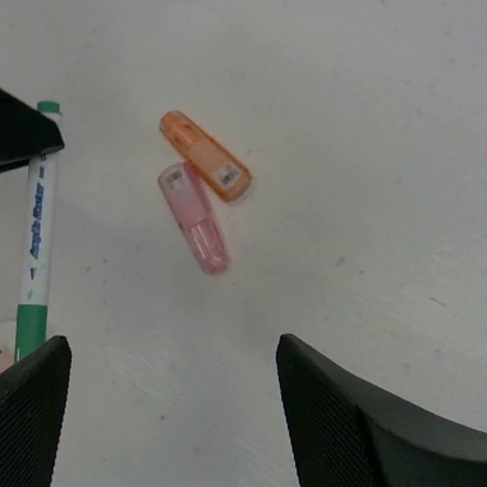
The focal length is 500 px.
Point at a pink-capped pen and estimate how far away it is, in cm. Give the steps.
Location: (182, 184)
Edges: (171, 167), (223, 269)
Apparent span = sqrt((223 - 171)**2 + (269 - 167)**2) = 114 px
Physical span ~ 8.4 cm
Depth = focal length * physical span / apparent span = 500 * 8.4 / 114 = 36.8 cm
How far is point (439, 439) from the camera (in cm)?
7.7
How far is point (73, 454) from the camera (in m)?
0.368
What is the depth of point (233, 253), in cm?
35.2
